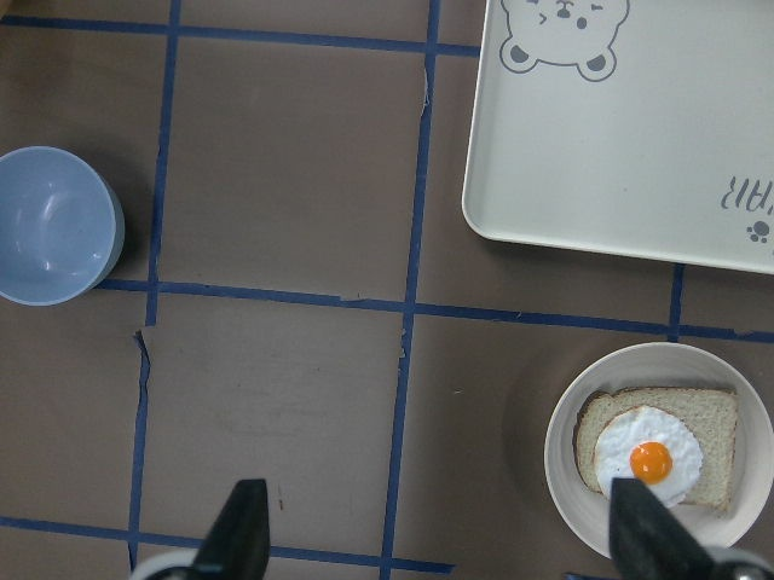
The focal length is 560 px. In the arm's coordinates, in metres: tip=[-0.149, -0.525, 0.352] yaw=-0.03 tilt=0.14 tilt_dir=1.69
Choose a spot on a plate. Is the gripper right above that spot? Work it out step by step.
Plate: at (560, 447)
Where the gripper would land: (416, 365)
Offset right in the picture ≈ 0.126 m
Offset up in the picture ≈ -0.074 m
Picture right, in the arm's axes = (cos(yaw), sin(yaw)) = (cos(-0.03), sin(-0.03)) = (1.000, -0.030)
Picture up, in the arm's axes = (-sin(yaw), cos(yaw)) = (0.030, 1.000)
Move = offset right × picture right + offset up × picture up = 0.126 × (1.000, -0.030) + (-0.074) × (0.030, 1.000) = (0.124, -0.078) m
Goal = tip + move = (-0.149, -0.525) + (0.124, -0.078) = (-0.025, -0.603) m
Length of the move = √(0.124² + (-0.078)²) = 0.146 m
Lined up (within 0.02 m)? 0.146 ≥ 0.02, so no
